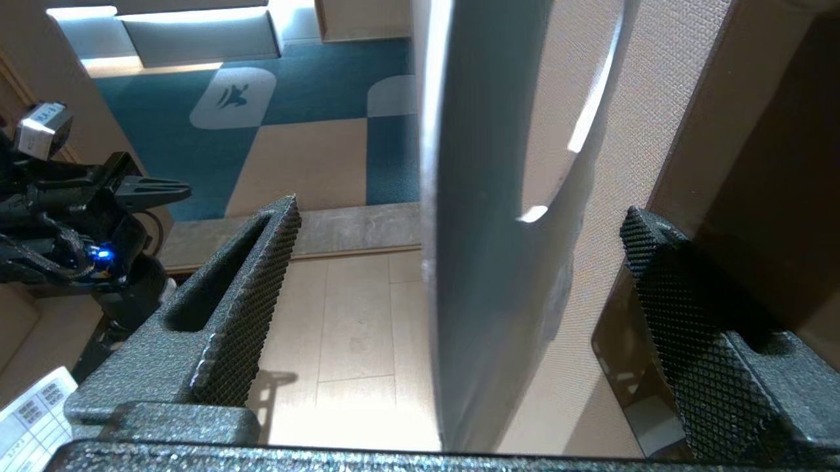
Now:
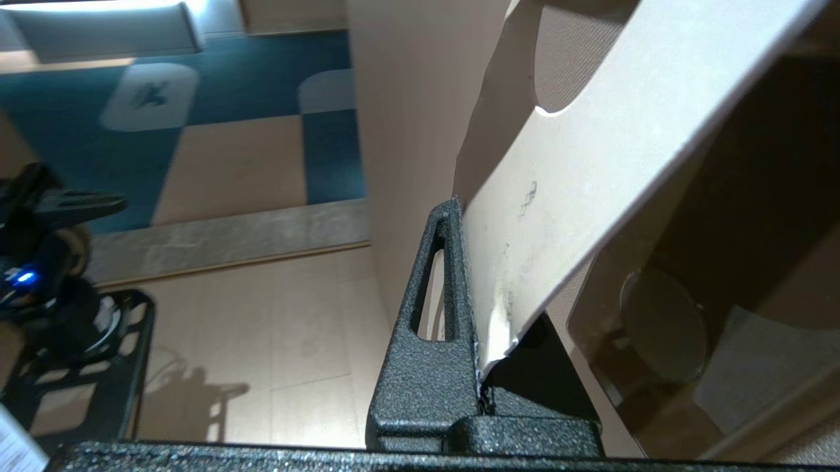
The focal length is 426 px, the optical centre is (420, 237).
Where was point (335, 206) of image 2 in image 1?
[392, 208]
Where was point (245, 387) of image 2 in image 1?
[294, 376]
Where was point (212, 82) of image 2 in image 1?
[288, 85]
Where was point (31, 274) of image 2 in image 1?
[108, 252]
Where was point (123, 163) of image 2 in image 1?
[205, 158]
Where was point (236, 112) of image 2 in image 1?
[307, 114]
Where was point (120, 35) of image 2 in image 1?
[212, 41]
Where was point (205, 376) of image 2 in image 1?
[259, 362]
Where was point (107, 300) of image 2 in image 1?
[171, 281]
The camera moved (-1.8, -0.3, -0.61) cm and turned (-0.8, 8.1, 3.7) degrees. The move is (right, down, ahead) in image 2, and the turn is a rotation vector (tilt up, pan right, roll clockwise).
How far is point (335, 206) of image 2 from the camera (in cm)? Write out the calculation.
Match in image 1: (392, 208)
Lens distortion: small
Without the rotation = (392, 208) rotated by (0.8, -8.1, -3.7) degrees = (328, 205)
Disparity in x = 328 - 335 = -7 px, too small to triangulate
Depth by eye: about 149.2 cm
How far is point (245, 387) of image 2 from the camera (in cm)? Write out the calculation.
Match in image 1: (294, 376)
Lens distortion: small
Without the rotation = (294, 376) rotated by (0.8, -8.1, -3.7) degrees = (236, 387)
Disparity in x = 236 - 245 = -9 px, too small to triangulate
Depth by eye: about 105.4 cm
